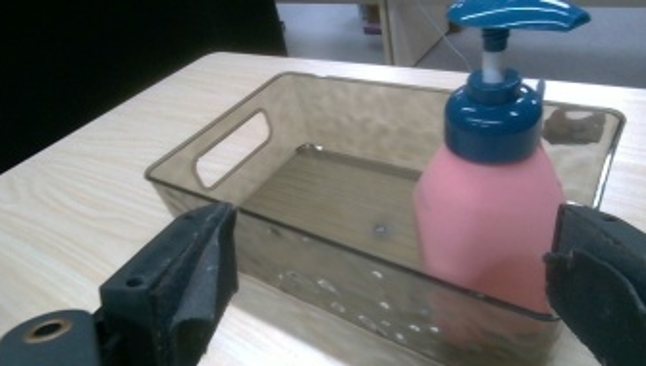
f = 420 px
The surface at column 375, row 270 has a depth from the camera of 0.190 metres.
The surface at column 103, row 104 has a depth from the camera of 1.184 metres.
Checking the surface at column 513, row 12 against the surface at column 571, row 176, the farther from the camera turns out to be the surface at column 571, row 176.
